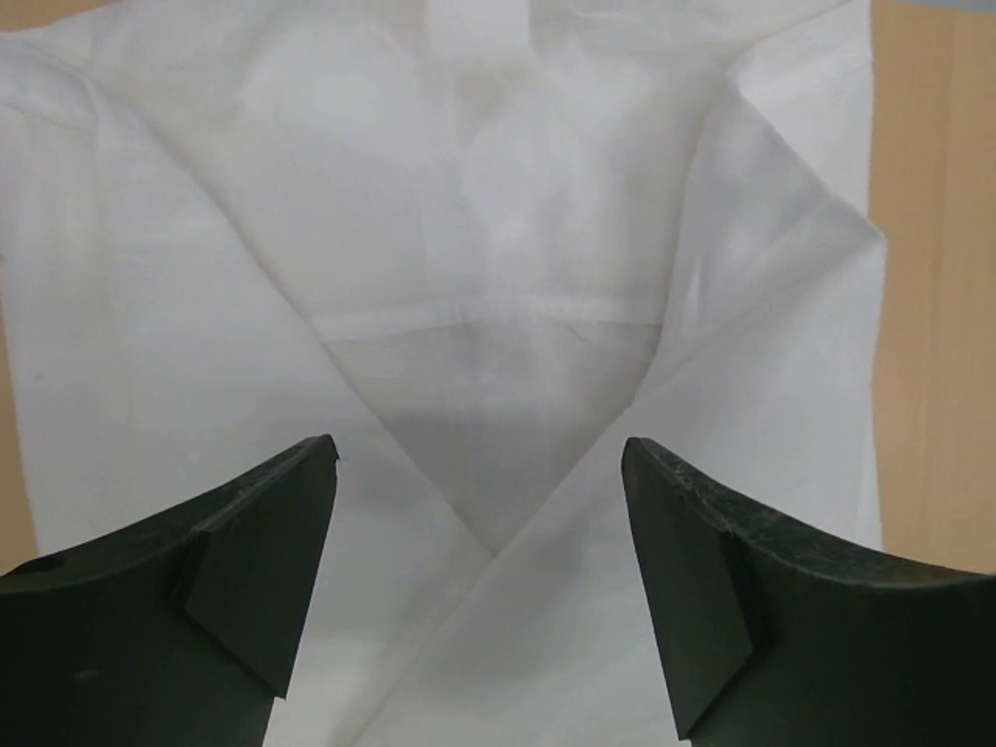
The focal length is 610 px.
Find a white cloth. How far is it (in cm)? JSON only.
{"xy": [483, 241], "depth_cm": 19.1}
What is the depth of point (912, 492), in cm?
22.0
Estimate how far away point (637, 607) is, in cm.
19.5
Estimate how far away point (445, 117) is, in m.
0.189
